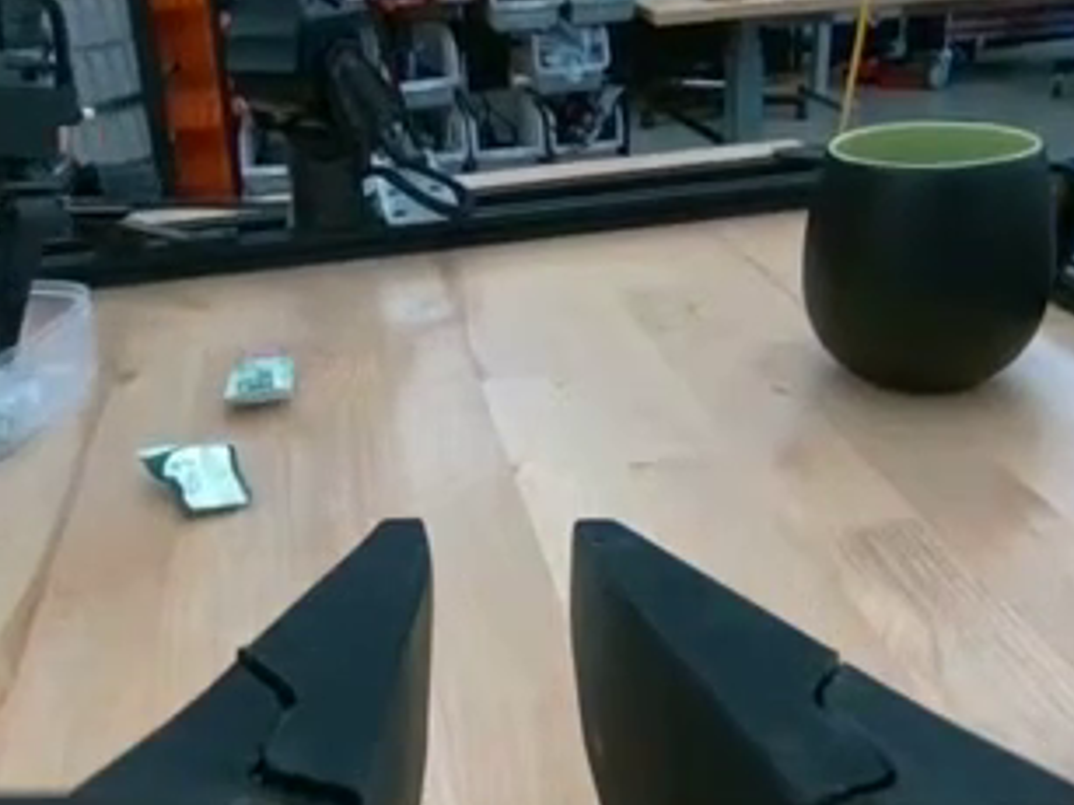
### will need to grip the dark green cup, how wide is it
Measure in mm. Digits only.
107

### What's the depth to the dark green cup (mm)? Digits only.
456

